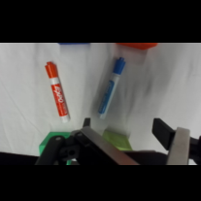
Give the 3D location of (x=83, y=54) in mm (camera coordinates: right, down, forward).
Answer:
(-31, -85, 221)

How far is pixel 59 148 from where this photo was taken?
9.0 cm

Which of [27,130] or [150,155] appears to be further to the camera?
[27,130]

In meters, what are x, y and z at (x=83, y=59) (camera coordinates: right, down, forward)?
(-0.033, -0.077, 0.223)

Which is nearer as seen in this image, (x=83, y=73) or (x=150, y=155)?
(x=150, y=155)

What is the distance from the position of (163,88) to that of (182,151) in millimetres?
187

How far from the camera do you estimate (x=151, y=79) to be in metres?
0.238

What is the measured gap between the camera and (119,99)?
0.807 ft

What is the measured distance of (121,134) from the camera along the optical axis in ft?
0.869

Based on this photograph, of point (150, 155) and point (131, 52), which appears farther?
point (131, 52)

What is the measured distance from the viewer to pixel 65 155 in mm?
96

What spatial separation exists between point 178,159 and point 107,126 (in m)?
0.193

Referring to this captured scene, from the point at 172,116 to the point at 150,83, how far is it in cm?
9.2

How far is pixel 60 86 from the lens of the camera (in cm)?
22.8

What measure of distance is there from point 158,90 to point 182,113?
7.9 cm

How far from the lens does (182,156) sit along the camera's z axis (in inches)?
2.98

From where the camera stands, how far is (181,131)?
0.108 metres
